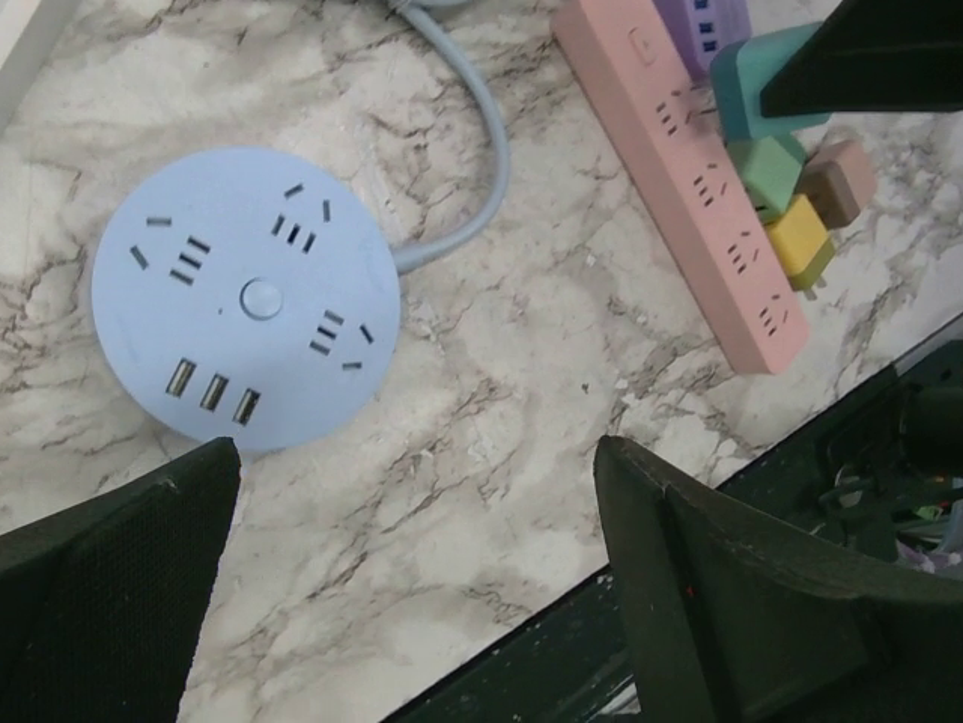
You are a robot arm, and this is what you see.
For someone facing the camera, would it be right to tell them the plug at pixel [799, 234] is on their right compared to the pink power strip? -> No.
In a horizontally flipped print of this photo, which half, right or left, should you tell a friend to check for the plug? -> Left.
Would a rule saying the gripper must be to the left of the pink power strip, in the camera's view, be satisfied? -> Yes.
